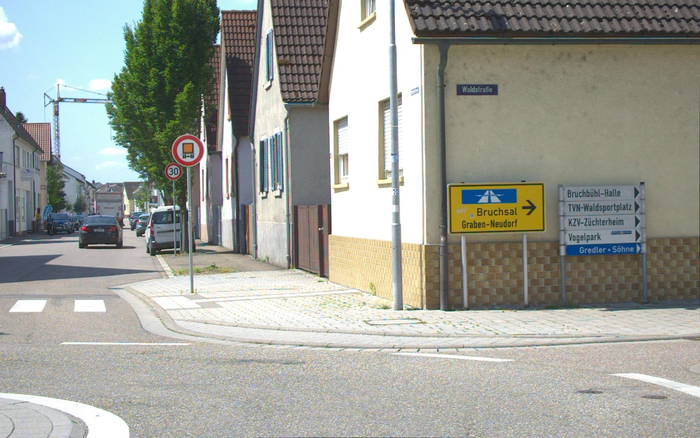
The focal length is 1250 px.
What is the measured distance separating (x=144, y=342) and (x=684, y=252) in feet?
26.1

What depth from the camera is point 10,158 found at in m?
73.9

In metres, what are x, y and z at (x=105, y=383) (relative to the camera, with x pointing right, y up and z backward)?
(-2.11, -1.46, -10.89)

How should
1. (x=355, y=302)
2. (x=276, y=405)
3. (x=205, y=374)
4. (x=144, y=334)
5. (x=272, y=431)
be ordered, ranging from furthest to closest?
(x=355, y=302)
(x=144, y=334)
(x=205, y=374)
(x=276, y=405)
(x=272, y=431)

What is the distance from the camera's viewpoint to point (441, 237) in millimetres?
17424

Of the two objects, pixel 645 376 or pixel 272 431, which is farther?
pixel 645 376

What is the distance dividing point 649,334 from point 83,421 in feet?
26.9

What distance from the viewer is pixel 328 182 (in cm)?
3103

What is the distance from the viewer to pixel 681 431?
26.9 feet

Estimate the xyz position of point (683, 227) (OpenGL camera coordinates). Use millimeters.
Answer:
(4842, -188, -18033)

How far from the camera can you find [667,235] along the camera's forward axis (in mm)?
18004

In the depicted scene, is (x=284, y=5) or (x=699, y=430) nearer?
(x=699, y=430)

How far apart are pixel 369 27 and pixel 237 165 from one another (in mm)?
27759

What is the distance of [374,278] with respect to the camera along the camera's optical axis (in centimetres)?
2148

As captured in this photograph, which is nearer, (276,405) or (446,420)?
(446,420)

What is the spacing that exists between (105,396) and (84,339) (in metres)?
5.54

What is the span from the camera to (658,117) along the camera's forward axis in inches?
708

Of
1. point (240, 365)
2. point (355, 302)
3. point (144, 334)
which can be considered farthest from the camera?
point (355, 302)

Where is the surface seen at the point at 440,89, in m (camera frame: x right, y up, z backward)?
(1.30, 1.72, -17.42)

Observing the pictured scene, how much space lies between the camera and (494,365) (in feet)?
39.3

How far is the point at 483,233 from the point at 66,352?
6.29 m

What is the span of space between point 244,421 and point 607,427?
2433mm

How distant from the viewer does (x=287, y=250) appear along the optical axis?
111ft
